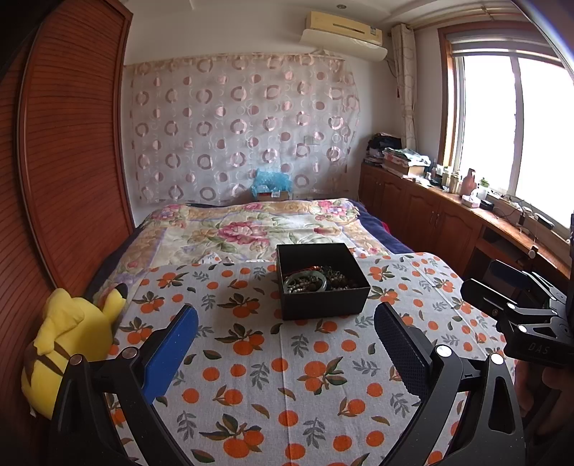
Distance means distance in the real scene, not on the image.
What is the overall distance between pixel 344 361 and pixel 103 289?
32.55 inches

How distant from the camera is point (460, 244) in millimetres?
1110

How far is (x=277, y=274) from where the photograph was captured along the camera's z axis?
0.410 meters

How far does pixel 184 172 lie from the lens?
6.185 ft

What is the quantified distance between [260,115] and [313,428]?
2152mm

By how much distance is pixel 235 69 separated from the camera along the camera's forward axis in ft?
4.943

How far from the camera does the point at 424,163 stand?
155.2 centimetres

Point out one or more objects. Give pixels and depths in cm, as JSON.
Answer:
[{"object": "orange-print cloth", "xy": [251, 376], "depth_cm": 23.2}, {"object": "box", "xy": [321, 301], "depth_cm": 29.9}]

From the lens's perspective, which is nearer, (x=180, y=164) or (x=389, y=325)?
(x=389, y=325)

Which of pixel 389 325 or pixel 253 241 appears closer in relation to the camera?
pixel 389 325

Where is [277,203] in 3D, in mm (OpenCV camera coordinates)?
(-62, -280, 1497)

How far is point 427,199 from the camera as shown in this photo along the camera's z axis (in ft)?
4.500

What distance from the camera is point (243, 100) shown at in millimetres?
1683

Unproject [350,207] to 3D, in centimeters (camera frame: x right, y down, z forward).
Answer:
(45.0, -25.4, 149.4)

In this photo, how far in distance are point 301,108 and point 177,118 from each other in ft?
3.850

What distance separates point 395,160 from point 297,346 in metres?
1.895

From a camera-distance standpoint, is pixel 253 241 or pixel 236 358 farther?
pixel 253 241

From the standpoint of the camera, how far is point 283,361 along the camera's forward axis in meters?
0.255
